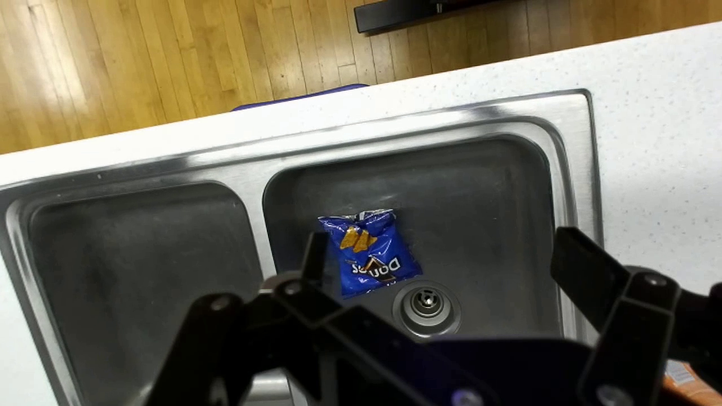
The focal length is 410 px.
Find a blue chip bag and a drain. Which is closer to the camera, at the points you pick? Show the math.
Blue chip bag: at (377, 263), depth ≈ 61.9 cm
Drain: at (427, 310), depth ≈ 70.5 cm
Depths: 61.9 < 70.5
Closer to the camera: blue chip bag
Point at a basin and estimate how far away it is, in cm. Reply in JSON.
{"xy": [133, 235], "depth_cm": 72.6}
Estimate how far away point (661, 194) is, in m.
0.46
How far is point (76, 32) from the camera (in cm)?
143.9
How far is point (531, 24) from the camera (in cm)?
120.3
